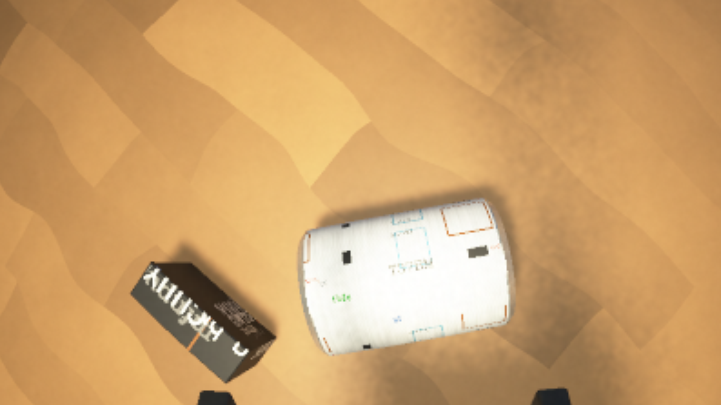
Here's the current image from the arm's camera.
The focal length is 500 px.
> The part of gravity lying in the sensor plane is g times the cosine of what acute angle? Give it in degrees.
81
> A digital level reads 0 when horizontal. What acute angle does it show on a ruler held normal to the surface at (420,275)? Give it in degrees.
89
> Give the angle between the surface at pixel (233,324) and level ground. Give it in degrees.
89
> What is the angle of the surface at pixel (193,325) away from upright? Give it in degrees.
90
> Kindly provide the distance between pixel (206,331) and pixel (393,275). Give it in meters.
0.113
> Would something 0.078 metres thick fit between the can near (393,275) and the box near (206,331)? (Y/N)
N
